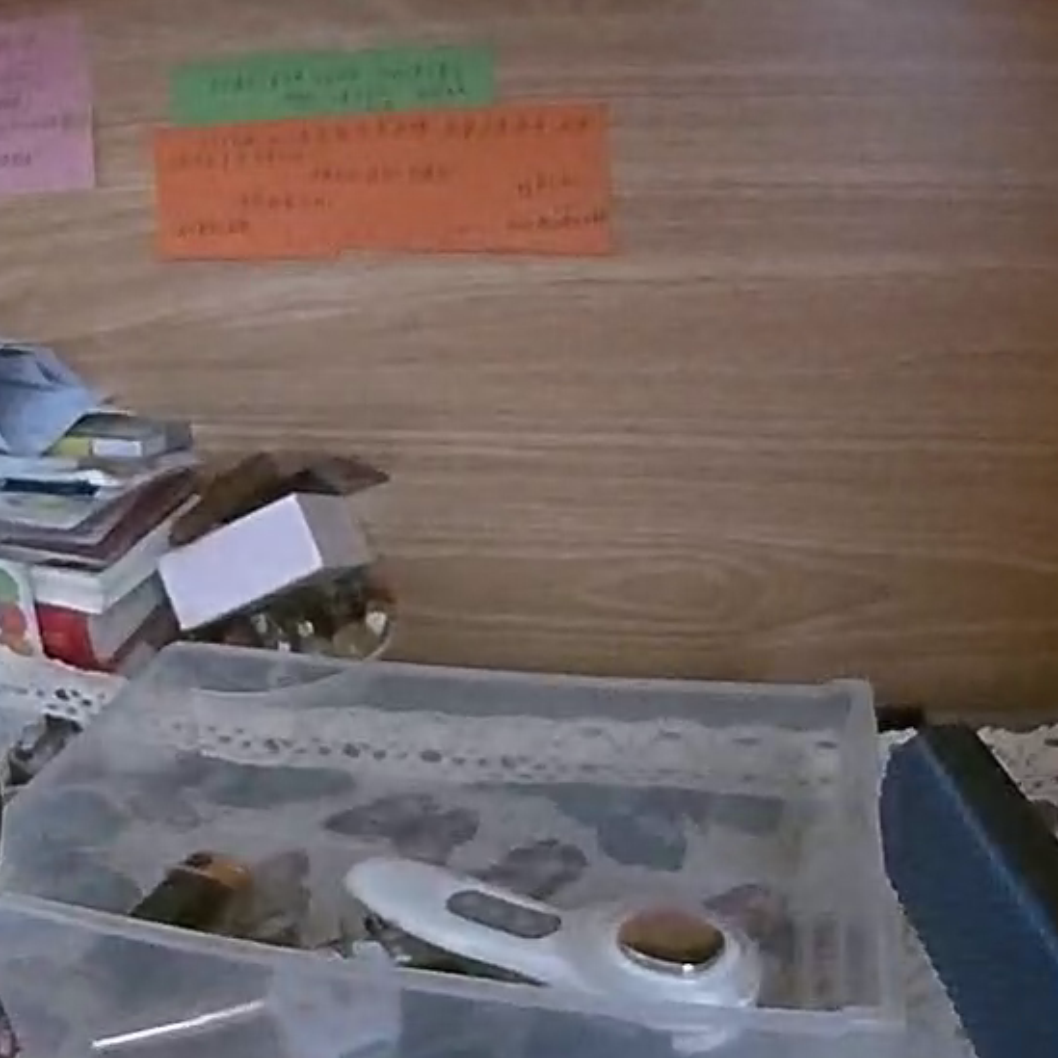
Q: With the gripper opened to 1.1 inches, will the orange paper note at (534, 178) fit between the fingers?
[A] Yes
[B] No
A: [B] No
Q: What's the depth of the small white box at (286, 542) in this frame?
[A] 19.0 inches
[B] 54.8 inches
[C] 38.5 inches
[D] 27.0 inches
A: [A] 19.0 inches
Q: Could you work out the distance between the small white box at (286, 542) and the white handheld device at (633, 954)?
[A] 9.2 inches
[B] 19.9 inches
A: [A] 9.2 inches
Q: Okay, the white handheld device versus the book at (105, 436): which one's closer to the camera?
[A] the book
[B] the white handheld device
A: [B] the white handheld device
